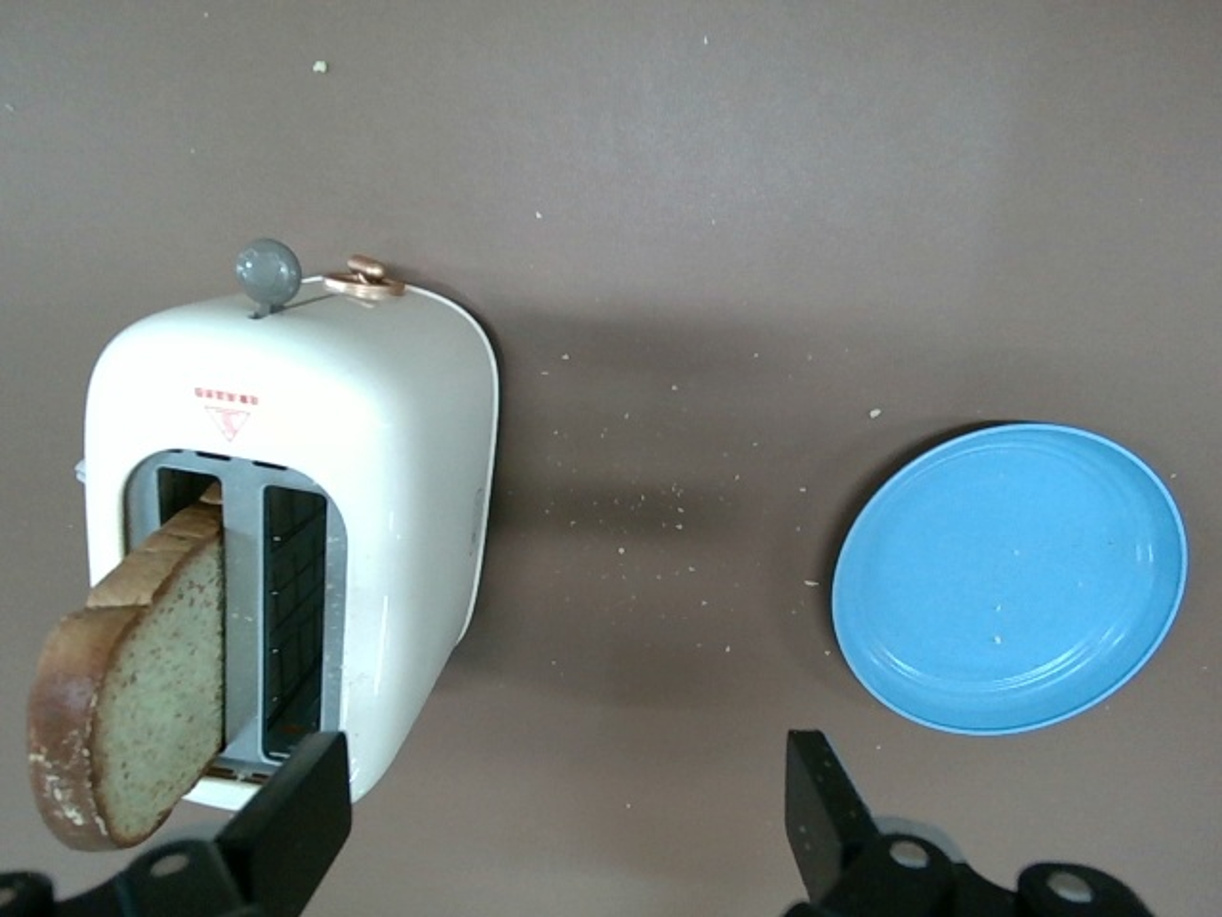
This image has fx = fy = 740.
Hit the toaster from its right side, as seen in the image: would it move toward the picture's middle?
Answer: no
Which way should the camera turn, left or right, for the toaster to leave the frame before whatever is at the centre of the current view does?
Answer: right
